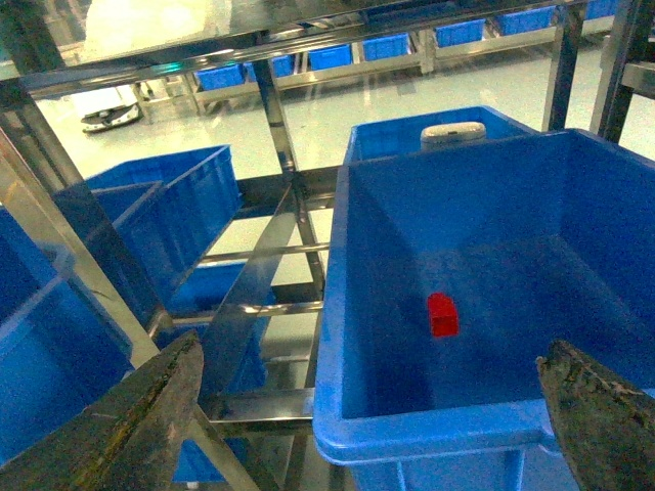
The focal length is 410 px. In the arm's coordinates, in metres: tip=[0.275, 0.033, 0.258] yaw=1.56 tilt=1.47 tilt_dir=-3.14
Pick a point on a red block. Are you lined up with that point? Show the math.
Red block: pixel (443, 313)
Going straight down, the gripper lands: below the picture
Error right in the picture ≈ 0.067 m
Error up in the picture ≈ 0.295 m
Picture right, in the arm's axes = (cos(yaw), sin(yaw)) = (cos(1.56), sin(1.56)) = (0.011, 1.000)
Picture up, in the arm's axes = (-sin(yaw), cos(yaw)) = (-1.000, 0.011)
Move = error right × picture right + error up × picture up = 0.067 × (0.011, 1.000) + 0.295 × (-1.000, 0.011) = (-0.294, 0.070) m
Target = tip + move = (0.275, 0.033) + (-0.294, 0.070) = (-0.019, 0.103) m
Distance to move = √((-0.294)² + 0.070²) = 0.302 m
Lined up (within 0.02 m)? 0.302 ≥ 0.02, so no
